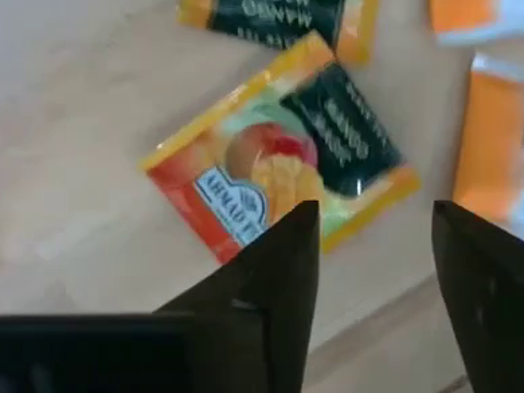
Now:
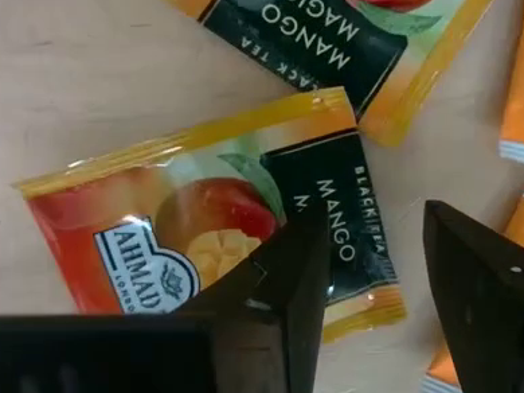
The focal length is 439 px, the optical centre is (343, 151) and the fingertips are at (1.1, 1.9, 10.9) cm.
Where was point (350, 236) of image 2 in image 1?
[361, 140]
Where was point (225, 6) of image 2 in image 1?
[220, 12]
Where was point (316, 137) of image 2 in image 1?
[310, 75]
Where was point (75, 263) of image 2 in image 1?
[186, 205]
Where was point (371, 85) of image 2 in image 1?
[332, 29]
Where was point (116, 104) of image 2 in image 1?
[177, 98]
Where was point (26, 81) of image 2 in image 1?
[120, 101]
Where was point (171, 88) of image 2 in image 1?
[206, 76]
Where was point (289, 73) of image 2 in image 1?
[275, 41]
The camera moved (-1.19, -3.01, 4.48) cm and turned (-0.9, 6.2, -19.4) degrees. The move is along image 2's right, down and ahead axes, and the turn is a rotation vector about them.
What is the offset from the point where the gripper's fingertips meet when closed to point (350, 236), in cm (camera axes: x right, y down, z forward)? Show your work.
Match in image 1: (361, 140)
Lens distortion: small
With the camera's turn undone = (361, 140) rotated by (0.9, -6.2, 19.4) degrees = (318, 132)
Parallax in y = 132 - 236 = -104 px
Pixels from centre = 132 - 151 = -19 px
Depth = (focal length * move down - pixels from centre * move ahead) / parallax = (439 * (-3.01) - (-19) * 4.48) / (-104) = (-1321.39 - (-85.12)) / (-104) = -1236.27 / (-104) = 11.9 cm
Right of the camera = (x - centre x) * depth / focal length = (350 - 343) * 11.9 / 439 = 0.2 cm
Down from the camera = (y - centre y) * depth / focal length = (236 - 151) * 11.9 / 439 = 2.3 cm
From the fingertips = (right, down, depth) - fingertips = (0.2, 2.3, 11.9) - (1.1, 1.9, 10.9) = (-0.9, 0.4, 1.0) cm
Between the fingers? maybe
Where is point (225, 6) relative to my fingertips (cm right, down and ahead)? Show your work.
Match in image 1: (220, 12)
Lens distortion: small
With the camera's turn undone = (220, 12) rotated by (0.9, -6.2, 19.4) degrees = (224, -42)
Parallax in y = -42 - 6 = -48 px
Pixels from centre = -42 - 151 = -193 px
Depth = (focal length * move down - pixels from centre * move ahead) / parallax = (439 * (-3.01) - (-193) * 4.48) / (-48) = (-1321.39 - (-864.64)) / (-48) = -456.75 / (-48) = 9.5 cm
Right of the camera = (x - centre x) * depth / focal length = (225 - 343) * 9.5 / 439 = -2.6 cm
Down from the camera = (y - centre y) * depth / focal length = (6 - 151) * 9.5 / 439 = -3.1 cm
From the fingertips = (right, down, depth) - fingertips = (-2.6, -3.1, 9.5) - (1.1, 1.9, 10.9) = (-3.7, -5.0, -1.4) cm
Between the fingers? no
